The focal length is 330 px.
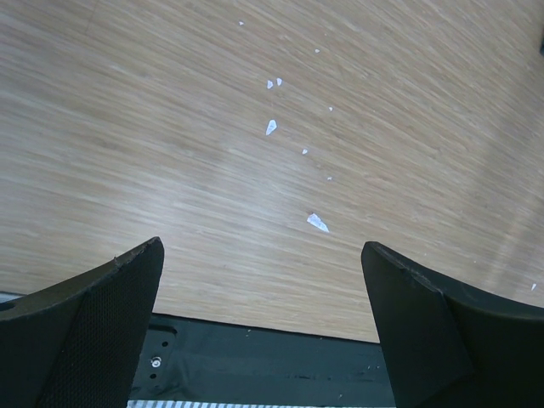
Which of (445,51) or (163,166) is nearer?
(163,166)

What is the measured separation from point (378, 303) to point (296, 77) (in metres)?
0.266

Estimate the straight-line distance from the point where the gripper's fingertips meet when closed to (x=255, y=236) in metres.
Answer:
0.219

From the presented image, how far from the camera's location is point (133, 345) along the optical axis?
0.113 m

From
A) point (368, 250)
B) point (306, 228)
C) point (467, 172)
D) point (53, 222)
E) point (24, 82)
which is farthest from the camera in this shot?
point (467, 172)

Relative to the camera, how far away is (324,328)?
44.2 cm

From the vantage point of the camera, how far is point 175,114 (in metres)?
0.303

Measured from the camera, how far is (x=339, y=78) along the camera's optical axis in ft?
1.160

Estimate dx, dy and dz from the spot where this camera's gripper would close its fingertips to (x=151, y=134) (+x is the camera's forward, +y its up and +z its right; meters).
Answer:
(0.151, 0.083, -0.106)

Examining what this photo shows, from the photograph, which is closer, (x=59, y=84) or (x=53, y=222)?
(x=59, y=84)

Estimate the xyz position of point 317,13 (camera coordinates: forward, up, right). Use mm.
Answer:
(326, 190, 44)

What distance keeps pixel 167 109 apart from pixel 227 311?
0.227 m

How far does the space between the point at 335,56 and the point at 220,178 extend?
17.3 cm

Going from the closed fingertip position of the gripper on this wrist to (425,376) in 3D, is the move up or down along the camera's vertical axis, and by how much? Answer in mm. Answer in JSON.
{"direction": "down", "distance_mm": 29}

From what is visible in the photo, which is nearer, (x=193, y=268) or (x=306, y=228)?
(x=193, y=268)

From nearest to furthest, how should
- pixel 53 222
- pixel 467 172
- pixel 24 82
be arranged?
pixel 24 82, pixel 53 222, pixel 467 172

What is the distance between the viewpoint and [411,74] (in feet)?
1.265

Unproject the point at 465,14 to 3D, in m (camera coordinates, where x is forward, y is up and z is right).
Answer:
(0.391, 0.226, 0.228)

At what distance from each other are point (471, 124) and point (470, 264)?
0.221 meters

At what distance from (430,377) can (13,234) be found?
327 millimetres

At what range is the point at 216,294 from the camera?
36.9 cm

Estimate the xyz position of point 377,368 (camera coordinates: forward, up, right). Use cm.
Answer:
(50.1, -24.6, 15.9)

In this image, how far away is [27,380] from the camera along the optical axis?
6.5 cm

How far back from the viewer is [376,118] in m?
0.384

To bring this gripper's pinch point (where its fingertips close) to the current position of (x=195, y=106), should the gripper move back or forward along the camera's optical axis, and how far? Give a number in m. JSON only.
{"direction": "forward", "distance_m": 0.158}

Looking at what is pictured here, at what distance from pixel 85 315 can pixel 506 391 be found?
0.314 ft

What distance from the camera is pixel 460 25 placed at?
39.2cm
